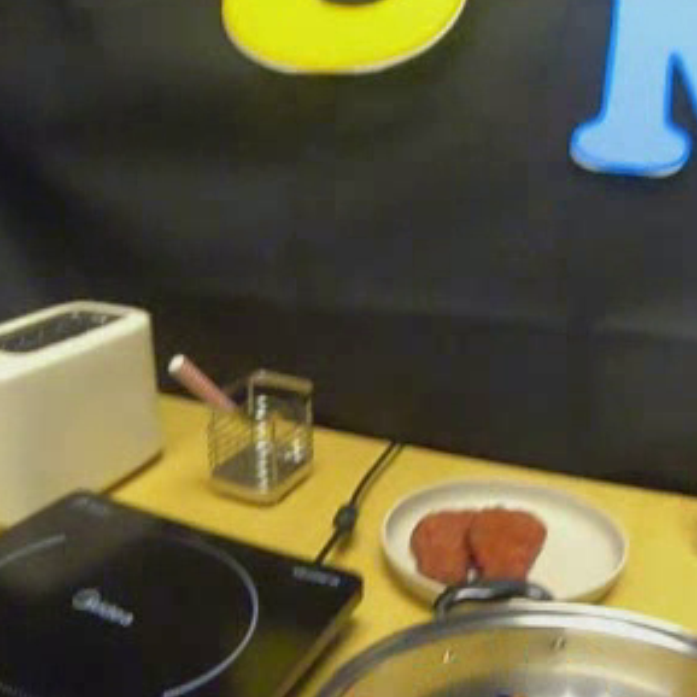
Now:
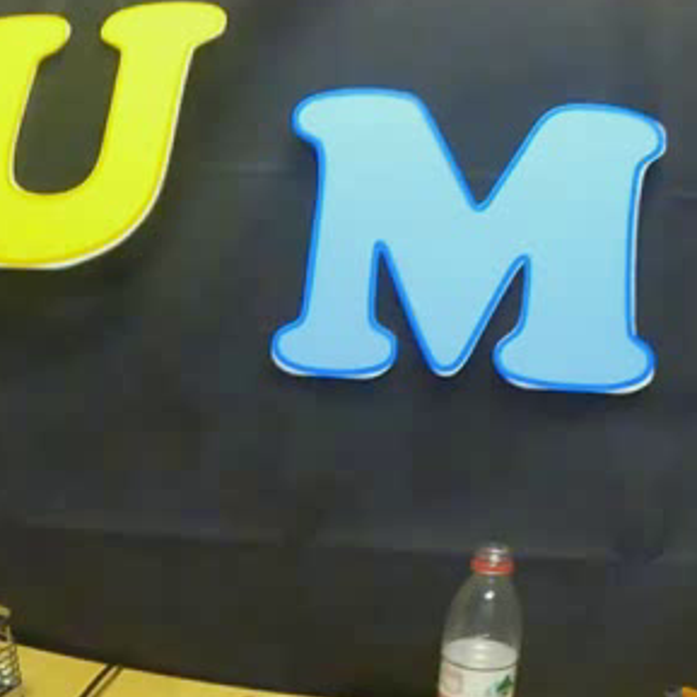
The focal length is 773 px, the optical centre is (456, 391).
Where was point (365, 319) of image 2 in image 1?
[660, 122]
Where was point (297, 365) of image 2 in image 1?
[596, 161]
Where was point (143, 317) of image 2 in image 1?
[444, 119]
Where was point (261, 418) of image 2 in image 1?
[557, 211]
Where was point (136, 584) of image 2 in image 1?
[432, 368]
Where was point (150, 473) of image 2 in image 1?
[455, 264]
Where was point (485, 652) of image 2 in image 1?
out of view
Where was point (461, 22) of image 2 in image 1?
out of view
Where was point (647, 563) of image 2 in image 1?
out of view
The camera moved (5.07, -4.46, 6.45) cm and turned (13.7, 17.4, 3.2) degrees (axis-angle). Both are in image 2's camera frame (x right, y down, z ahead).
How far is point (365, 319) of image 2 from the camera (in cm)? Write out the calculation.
Same point in image 1: (660, 122)
Lens distortion: too large to triangulate
Estimated depth ≈ 69.0 cm
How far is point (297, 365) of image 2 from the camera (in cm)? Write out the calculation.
Same point in image 1: (596, 161)
Lens distortion: too large to triangulate
Estimated depth ≈ 69.3 cm
